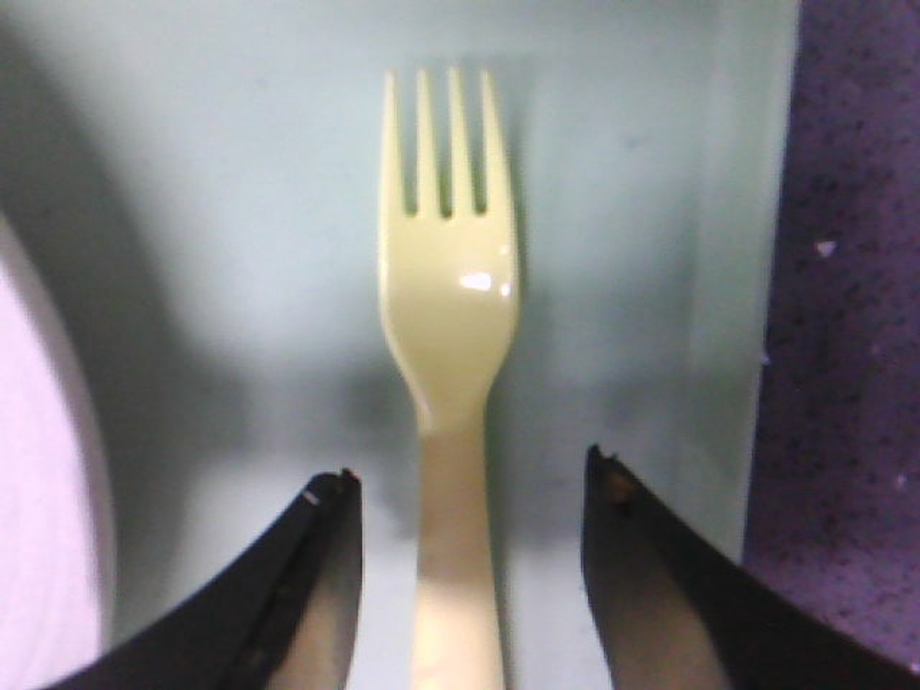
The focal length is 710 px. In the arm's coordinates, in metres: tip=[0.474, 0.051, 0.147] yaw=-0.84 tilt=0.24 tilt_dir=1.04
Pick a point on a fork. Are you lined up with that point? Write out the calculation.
Fork: pixel (449, 265)
Going straight down, the gripper lands at: (480, 480)
Error right in the picture ≈ -0.005 m
Error up in the picture ≈ 0.042 m
Picture right, in the arm's axes = (cos(yaw), sin(yaw)) = (cos(-0.84), sin(-0.84)) = (0.667, -0.745)
Picture up, in the arm's axes = (-sin(yaw), cos(yaw)) = (0.745, 0.667)
Move = error right * picture right + error up * picture up = -0.005 * (0.667, -0.745) + 0.042 * (0.745, 0.667) = (0.028, 0.032) m
New position = tip + move = (0.474, 0.051) + (0.028, 0.032) = (0.502, 0.083) m
Length of the move = sqrt(0.028^2 + 0.032^2) = 0.043 m
Lined up (within 0.02 m)? 0.043 >= 0.02, so no
